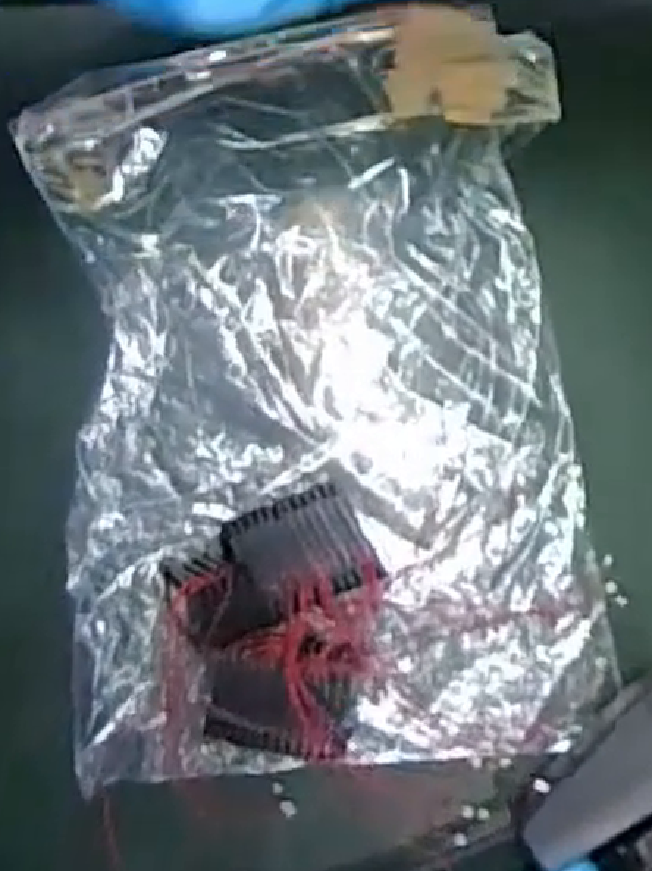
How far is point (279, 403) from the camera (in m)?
0.40
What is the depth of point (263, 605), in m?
0.37
